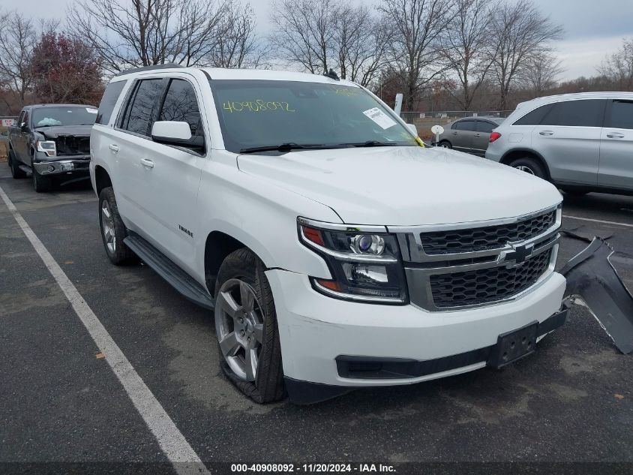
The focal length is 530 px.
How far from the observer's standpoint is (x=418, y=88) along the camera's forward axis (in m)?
39.3

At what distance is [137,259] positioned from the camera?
5771mm

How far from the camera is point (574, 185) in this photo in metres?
8.50

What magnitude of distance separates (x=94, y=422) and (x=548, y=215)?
109 inches

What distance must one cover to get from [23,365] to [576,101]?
27.8ft

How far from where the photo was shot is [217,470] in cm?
250

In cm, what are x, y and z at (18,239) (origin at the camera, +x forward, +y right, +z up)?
(718, -403, -2)

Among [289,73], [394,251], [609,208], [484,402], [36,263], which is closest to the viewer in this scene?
[394,251]

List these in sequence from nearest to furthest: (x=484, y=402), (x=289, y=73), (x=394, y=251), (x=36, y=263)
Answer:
(x=394, y=251) → (x=484, y=402) → (x=289, y=73) → (x=36, y=263)

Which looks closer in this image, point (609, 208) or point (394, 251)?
point (394, 251)

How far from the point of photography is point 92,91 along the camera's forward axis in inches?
1015

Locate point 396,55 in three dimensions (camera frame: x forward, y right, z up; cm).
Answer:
(3900, 587, 1338)

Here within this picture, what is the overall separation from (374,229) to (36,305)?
3602 millimetres

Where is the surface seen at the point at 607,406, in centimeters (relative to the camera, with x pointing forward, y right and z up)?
(299, 164, -95)

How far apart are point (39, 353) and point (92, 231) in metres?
4.09

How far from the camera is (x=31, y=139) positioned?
1143cm

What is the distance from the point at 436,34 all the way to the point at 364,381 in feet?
132

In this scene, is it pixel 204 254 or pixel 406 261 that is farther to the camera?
pixel 204 254

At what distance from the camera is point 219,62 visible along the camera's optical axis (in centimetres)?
2130

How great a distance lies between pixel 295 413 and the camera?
9.59 feet

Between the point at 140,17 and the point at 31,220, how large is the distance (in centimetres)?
1043

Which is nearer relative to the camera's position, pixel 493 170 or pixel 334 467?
pixel 334 467

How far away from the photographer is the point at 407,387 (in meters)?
3.19
